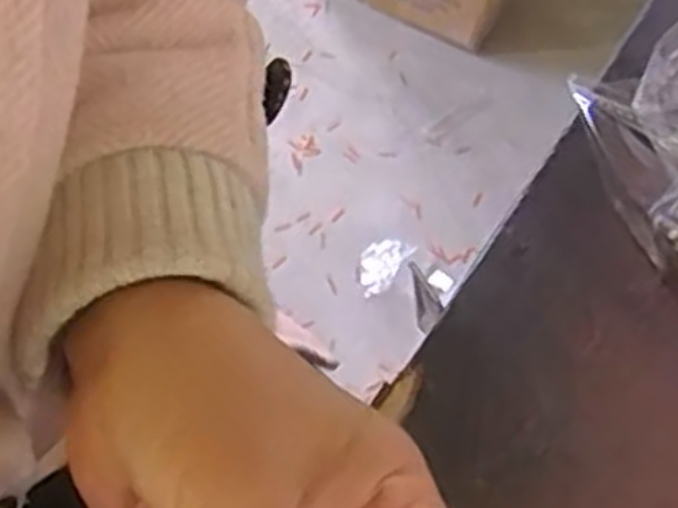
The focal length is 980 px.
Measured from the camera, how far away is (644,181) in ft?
1.264

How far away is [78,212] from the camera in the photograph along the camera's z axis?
0.277 metres

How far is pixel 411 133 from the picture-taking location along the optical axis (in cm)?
124.2

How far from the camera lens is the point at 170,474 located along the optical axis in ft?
0.755

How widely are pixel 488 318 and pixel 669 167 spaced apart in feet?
0.317

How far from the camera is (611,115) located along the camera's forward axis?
0.395 m

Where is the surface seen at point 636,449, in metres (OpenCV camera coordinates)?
(0.097, 0.063, 0.335)

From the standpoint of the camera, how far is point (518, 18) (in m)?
1.458

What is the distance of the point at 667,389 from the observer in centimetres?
34.8

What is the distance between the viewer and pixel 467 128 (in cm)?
128.3

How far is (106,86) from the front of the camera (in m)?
0.293

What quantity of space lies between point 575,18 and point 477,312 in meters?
1.152

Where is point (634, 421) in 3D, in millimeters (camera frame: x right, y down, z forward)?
(98, 54, 340)

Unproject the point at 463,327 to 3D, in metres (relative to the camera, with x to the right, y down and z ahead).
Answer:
(0.044, 0.025, 0.354)
